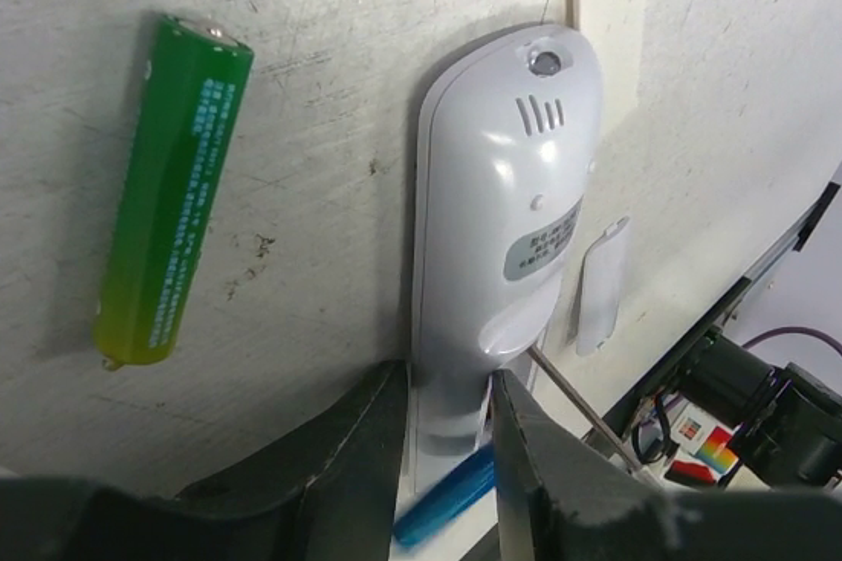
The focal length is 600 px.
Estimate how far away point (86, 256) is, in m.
0.07
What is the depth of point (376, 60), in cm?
9.2
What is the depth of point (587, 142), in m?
0.11
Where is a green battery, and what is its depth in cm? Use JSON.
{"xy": [199, 66], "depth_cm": 6.4}
